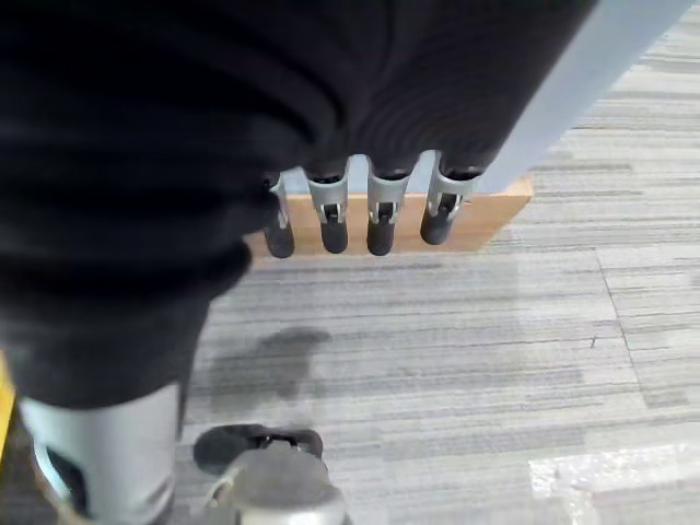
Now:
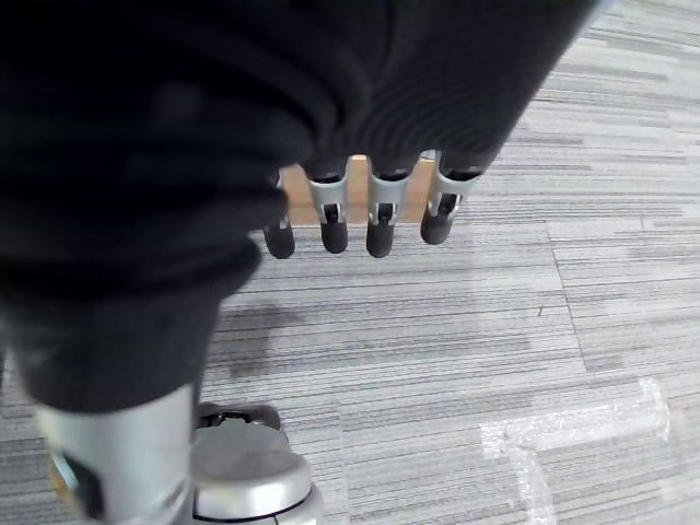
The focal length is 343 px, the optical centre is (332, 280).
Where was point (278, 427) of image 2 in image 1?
[320, 453]
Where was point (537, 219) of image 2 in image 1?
[586, 246]
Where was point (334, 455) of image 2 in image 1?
[375, 485]
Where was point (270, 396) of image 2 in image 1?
[314, 421]
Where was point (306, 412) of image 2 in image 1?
[348, 439]
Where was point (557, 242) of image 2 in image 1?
[609, 269]
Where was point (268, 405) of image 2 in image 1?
[312, 429]
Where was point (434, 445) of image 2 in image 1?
[480, 481]
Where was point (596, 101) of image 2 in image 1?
[644, 125]
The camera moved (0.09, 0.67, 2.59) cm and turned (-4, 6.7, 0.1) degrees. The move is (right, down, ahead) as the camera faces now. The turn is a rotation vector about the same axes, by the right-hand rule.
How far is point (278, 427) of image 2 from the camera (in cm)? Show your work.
Match in image 1: (320, 453)
Lens distortion: small
Without the rotation = (320, 453) rotated by (4, -6.7, -0.1) degrees = (281, 426)
Shift in x = 281 - 278 = 3 px, too small to triangulate
Depth ~ 52.6 cm
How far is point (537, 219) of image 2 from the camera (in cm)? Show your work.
Match in image 1: (586, 246)
Lens distortion: small
Without the rotation = (586, 246) rotated by (4, -6.7, -0.1) degrees = (530, 225)
Shift in x = 530 - 537 = -7 px, too small to triangulate
Depth ~ 66.9 cm
